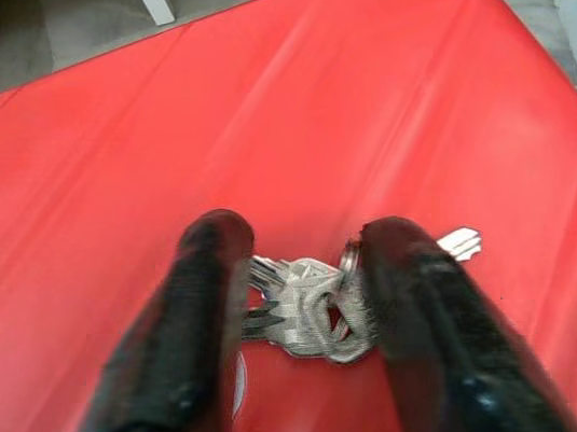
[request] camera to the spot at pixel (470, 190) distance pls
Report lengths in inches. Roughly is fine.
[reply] about 4 inches
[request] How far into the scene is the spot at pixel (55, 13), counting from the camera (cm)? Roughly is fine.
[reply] about 92 centimeters
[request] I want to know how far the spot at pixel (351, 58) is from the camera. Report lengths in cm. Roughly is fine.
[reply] about 14 centimeters
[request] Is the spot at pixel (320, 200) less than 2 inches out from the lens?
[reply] nope
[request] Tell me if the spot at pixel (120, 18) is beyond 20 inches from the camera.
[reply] yep
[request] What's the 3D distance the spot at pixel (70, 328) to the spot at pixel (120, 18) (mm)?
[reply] about 912 millimeters
